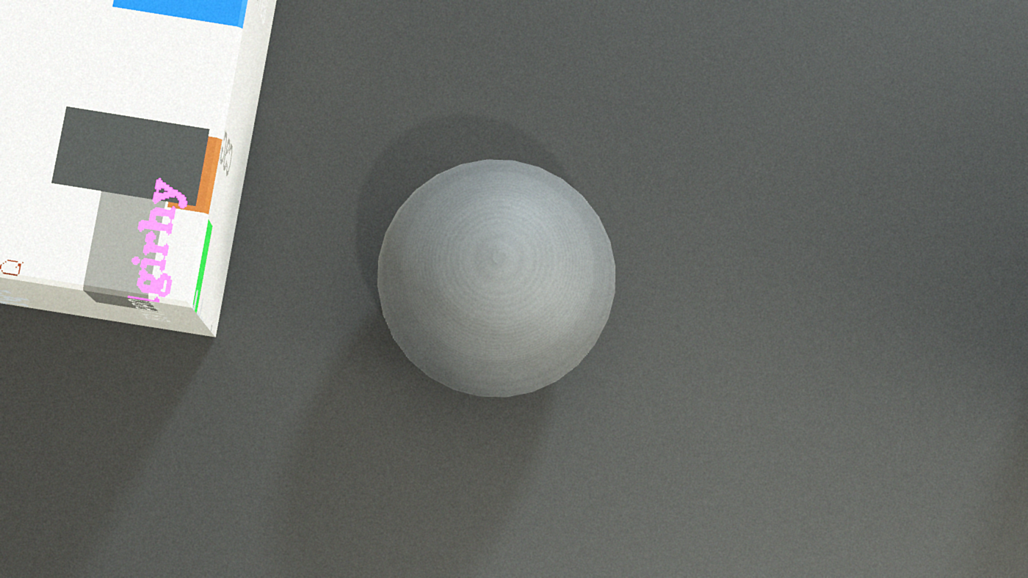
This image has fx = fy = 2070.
Measured from the camera, the ball at (496, 278) is 326 mm away.
In this image, the depth of the spot at (24, 17) is roughly 334 mm.
The spot at (183, 28) is at a depth of 334 mm.
